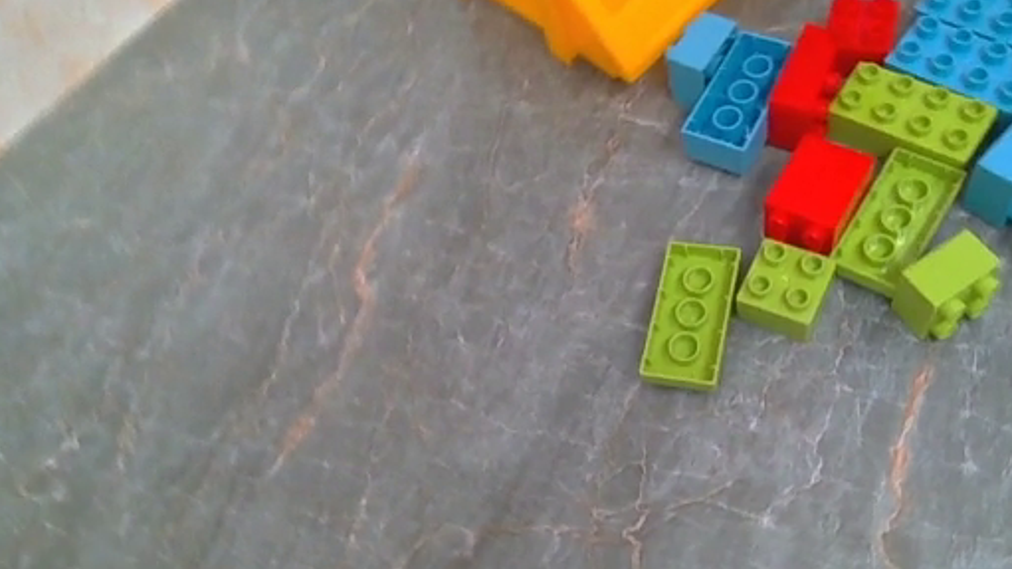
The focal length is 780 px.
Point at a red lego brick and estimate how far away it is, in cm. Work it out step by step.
Pixel: (812, 201)
Edges: (791, 244), (840, 145)
Apparent span = √((840 − 791)² + (244 − 145)²) = 110 px
Physical span ≈ 4.6 cm
Distance = focal length × physical span / apparent span = 780 × 4.6 / 110 = 32.6 cm
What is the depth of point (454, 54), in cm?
43.5
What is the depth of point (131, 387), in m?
0.39
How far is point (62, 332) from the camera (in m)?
0.41
